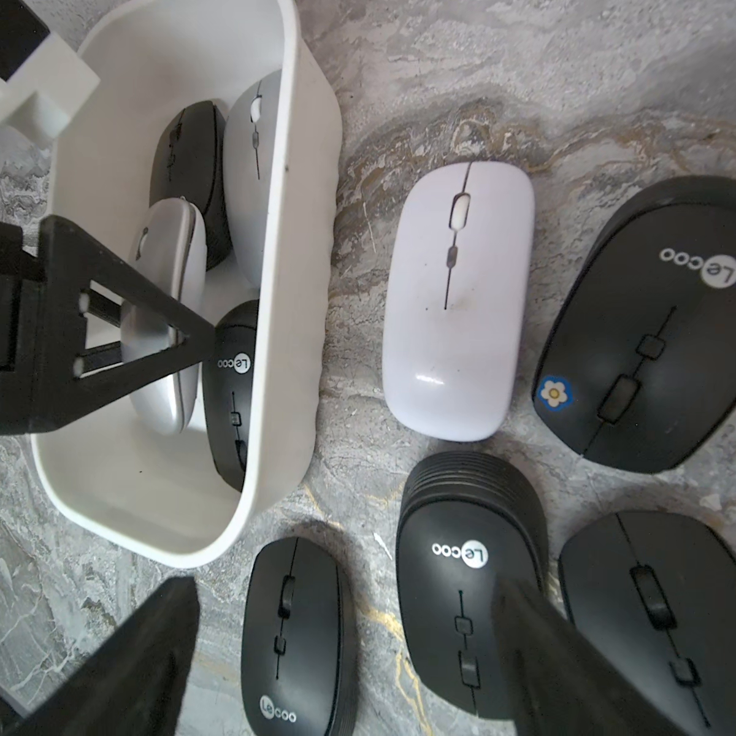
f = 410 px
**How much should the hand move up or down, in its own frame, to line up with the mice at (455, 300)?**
Up 3.5 cm.

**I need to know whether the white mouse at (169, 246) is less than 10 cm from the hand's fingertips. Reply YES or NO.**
NO.

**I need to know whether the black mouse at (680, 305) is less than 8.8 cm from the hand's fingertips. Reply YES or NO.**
NO.

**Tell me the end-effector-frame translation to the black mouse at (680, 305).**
Right 10.4 cm, up 4.5 cm, forward 6.2 cm.

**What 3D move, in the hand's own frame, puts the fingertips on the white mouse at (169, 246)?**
Left 8.3 cm, up 4.8 cm, forward 12.7 cm.

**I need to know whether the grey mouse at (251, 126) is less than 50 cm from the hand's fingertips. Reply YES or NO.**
YES.

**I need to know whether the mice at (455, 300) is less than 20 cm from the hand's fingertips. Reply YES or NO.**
YES.

